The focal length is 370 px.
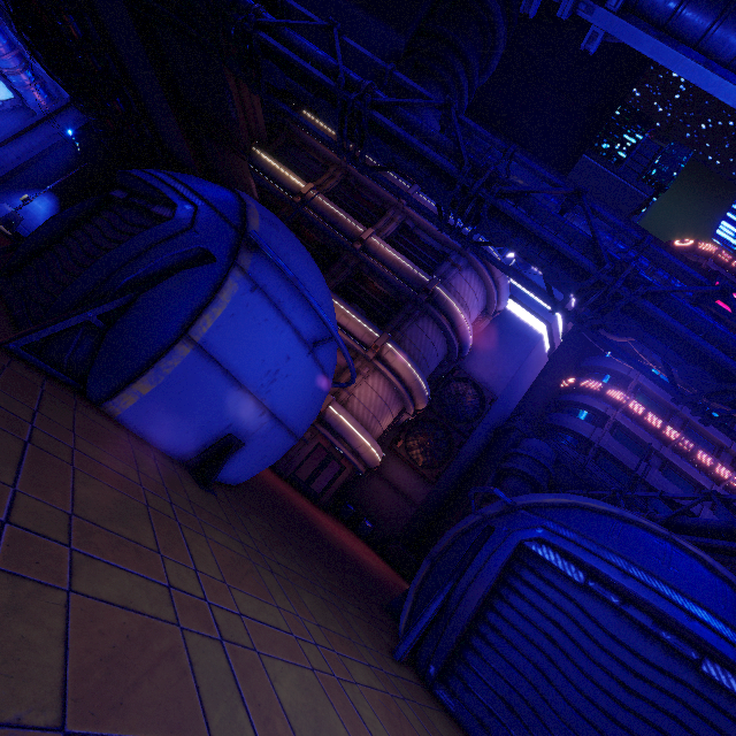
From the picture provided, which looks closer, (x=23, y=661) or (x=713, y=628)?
(x=23, y=661)

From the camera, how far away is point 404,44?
902 inches

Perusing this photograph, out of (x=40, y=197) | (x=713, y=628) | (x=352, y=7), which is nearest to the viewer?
(x=713, y=628)

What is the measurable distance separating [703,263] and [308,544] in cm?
4943

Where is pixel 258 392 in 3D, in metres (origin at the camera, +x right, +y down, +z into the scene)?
(-2.04, 0.46, 6.84)

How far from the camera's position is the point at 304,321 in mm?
7520

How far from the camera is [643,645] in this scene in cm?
590

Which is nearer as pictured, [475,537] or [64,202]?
[475,537]

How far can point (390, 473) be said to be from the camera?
88.6 ft

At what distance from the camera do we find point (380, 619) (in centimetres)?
816

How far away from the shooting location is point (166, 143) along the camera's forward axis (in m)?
21.4

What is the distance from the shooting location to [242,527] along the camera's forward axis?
6191 mm

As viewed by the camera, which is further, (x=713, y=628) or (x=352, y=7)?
(x=352, y=7)

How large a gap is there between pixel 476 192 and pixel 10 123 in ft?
131

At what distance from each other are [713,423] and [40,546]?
1644 centimetres

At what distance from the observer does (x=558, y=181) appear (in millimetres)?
11547

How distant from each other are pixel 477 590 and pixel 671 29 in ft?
29.9

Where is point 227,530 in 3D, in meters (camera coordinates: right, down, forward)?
(-2.10, 2.42, 5.47)

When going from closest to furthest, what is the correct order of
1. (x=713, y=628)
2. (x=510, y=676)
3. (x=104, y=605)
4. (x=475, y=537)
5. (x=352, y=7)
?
(x=104, y=605) → (x=713, y=628) → (x=510, y=676) → (x=475, y=537) → (x=352, y=7)

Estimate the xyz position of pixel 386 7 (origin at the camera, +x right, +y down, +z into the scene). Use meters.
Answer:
(1.20, -22.79, 23.27)

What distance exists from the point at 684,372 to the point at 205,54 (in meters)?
20.2

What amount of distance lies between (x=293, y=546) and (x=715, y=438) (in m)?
41.2

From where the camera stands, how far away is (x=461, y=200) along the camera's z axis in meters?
12.2
